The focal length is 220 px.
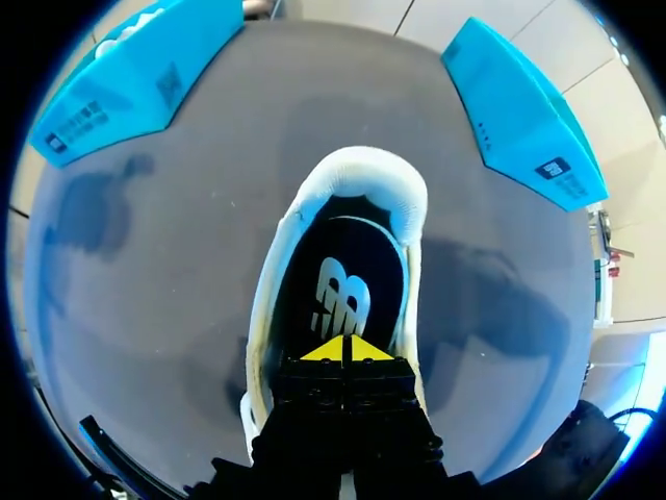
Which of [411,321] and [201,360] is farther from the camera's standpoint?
[201,360]

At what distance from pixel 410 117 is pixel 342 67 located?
0.121 m

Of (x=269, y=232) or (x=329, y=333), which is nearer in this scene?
(x=329, y=333)

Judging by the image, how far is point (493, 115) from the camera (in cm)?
20.7

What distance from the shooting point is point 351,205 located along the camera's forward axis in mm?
83

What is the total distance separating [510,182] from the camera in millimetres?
255

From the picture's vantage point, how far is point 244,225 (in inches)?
6.49

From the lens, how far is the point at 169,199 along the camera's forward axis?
15.0cm

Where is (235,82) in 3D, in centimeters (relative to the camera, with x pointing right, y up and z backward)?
(-13.8, 21.4, -18.0)

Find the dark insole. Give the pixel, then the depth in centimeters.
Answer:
(338,282), 10.2 centimeters

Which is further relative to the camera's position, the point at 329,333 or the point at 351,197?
the point at 329,333

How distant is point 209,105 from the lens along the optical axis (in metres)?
0.170

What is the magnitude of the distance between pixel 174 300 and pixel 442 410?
287 mm

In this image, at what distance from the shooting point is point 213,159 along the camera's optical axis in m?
0.165

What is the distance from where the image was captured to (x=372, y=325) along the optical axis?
0.101 meters

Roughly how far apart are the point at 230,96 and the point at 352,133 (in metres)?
0.155

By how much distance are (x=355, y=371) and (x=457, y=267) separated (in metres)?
0.174

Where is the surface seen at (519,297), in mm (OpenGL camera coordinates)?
(233, -56, -227)
